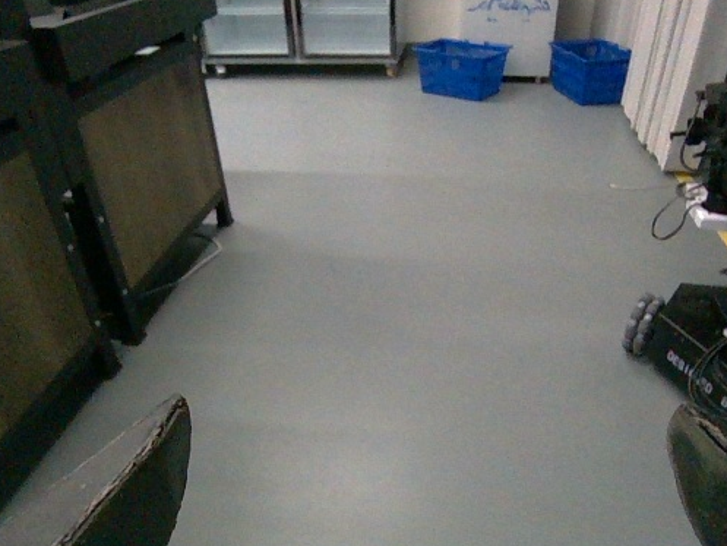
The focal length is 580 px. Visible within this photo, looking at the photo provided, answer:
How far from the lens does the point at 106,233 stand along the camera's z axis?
1.300 m

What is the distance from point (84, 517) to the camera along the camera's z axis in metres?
0.070

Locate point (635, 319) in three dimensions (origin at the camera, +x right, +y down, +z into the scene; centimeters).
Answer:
(65.4, 11.3, 137.4)

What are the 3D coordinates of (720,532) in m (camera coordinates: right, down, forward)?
(0.053, 0.039, 0.083)

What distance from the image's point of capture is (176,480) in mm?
93

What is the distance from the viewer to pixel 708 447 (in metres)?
0.086

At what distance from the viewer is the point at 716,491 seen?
0.084 m

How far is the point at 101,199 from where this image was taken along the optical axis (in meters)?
1.278

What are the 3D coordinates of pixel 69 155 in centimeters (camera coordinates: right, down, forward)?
(-59.9, -23.8, 120.5)

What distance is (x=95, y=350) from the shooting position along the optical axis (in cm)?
134.6

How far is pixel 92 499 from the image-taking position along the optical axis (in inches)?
2.85

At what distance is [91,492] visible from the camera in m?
0.074
